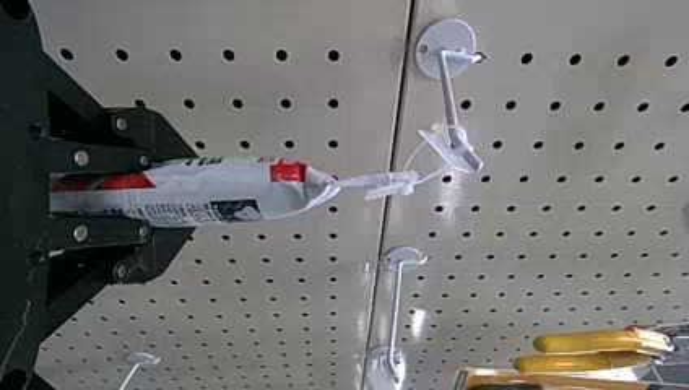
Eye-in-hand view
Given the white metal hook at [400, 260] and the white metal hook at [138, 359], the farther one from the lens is the white metal hook at [138, 359].
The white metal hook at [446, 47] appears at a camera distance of 19.2 centimetres.
